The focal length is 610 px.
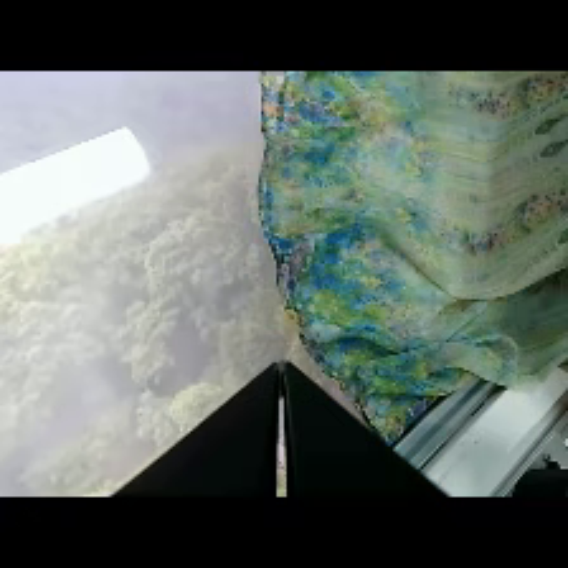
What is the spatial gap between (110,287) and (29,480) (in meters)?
0.178

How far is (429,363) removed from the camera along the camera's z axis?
2.295ft

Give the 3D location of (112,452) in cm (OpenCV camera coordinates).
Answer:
(-13.1, 13.7, 52.6)

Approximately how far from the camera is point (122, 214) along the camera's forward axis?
585 millimetres

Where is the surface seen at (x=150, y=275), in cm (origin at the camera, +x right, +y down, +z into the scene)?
(-10.9, -1.8, 58.1)

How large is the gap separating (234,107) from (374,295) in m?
0.262

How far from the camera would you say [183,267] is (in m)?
0.597

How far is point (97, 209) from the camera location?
0.575 m

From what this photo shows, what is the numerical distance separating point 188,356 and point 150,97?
27.3 cm

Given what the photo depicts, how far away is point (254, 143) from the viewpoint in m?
0.674

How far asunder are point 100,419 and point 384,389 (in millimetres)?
306

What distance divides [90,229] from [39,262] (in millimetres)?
57

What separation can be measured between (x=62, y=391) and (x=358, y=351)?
1.036 ft

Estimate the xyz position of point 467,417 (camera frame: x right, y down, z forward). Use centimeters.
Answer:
(23.7, 14.4, 71.0)

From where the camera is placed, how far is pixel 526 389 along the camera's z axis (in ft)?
2.488

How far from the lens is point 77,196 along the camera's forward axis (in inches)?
22.44

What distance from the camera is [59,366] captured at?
0.523 metres

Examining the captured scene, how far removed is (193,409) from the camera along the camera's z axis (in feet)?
1.864
